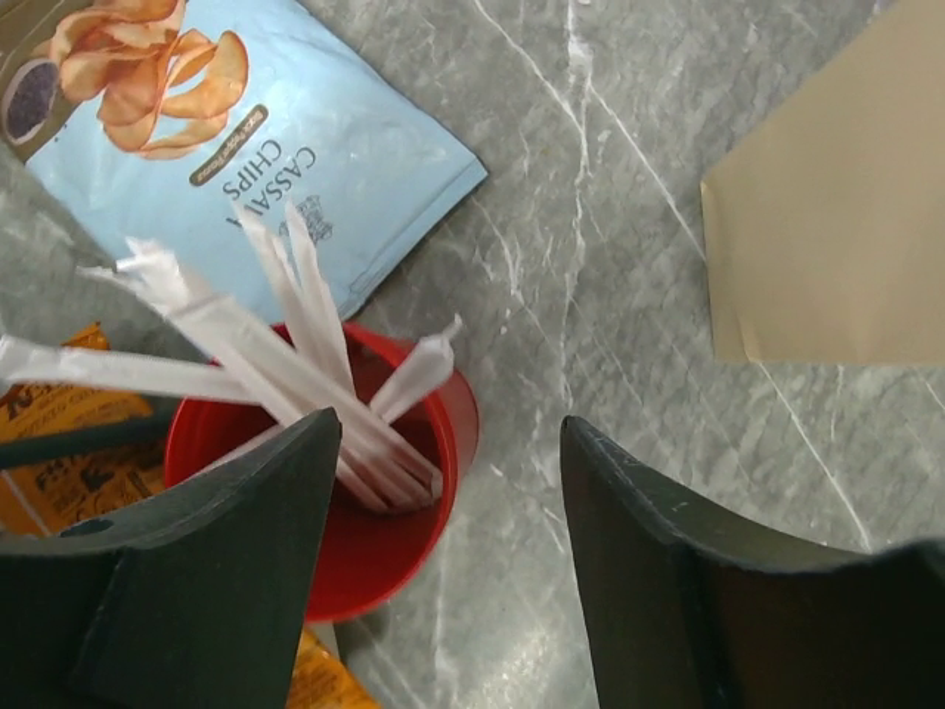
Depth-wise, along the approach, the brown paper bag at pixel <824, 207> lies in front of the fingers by 4 in.
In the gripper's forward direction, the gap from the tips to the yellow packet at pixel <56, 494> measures 2 in.
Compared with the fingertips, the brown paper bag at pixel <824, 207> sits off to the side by 5 in right.
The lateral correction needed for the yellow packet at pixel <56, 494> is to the left.
